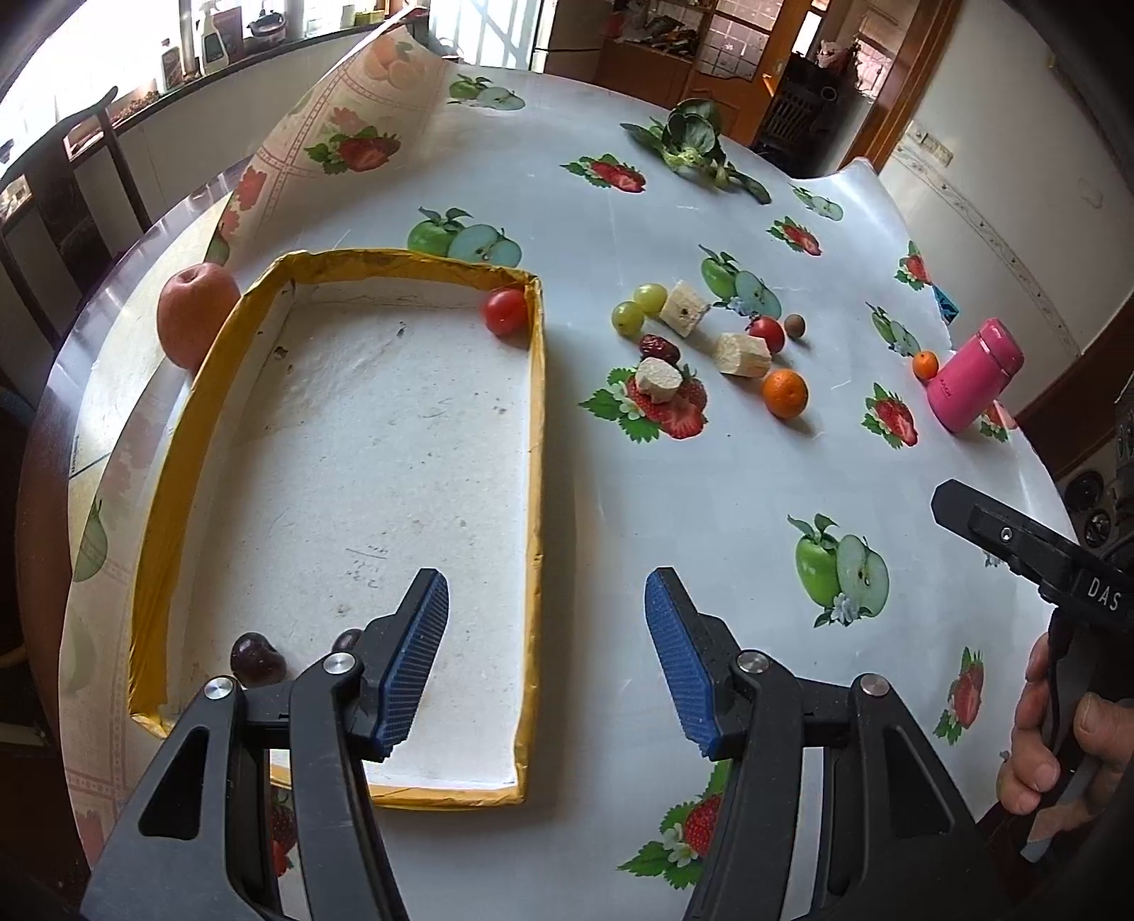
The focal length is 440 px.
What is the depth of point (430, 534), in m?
0.214
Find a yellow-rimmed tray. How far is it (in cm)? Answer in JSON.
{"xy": [536, 439], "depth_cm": 21.0}
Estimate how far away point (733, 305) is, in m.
0.346
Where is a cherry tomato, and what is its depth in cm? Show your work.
Position in the image: (507, 312)
Edges: (483, 318), (527, 310)
Span in pixels = sqrt((527 - 483)^2 + (318 - 310)^2) = 45 px
Actual span: about 2.8 cm
Distance = focal length * actual span / span in pixels = 440 * 2.8 / 45 = 27.4 cm
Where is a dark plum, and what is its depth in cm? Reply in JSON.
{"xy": [257, 659], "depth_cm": 14.9}
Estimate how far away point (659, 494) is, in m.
0.250
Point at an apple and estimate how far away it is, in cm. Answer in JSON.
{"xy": [197, 312], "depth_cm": 20.0}
